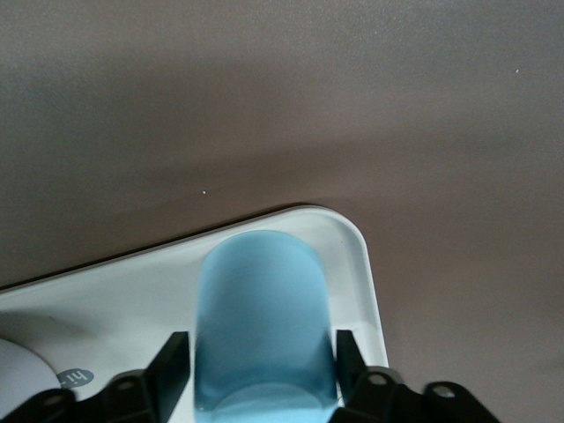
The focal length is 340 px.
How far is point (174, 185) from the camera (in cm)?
17.5
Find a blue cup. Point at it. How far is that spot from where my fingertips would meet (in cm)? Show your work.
Where the fingertips would meet: pixel (263, 344), depth ≈ 16.4 cm
Blue cup: pixel (263, 330), depth ≈ 13.2 cm
Forward = object depth - fingertip depth = 13.2 - 16.4 = -3.2 cm
Right of the fingertips ≈ 0.2 cm
Down from the fingertips ≈ -1.8 cm
Distance = √(forward² + right² + down²) = √((-3.2)² + 0.2² + (-1.8)²) = 3.7 cm
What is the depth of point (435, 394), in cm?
10.1
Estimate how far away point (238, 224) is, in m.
0.187
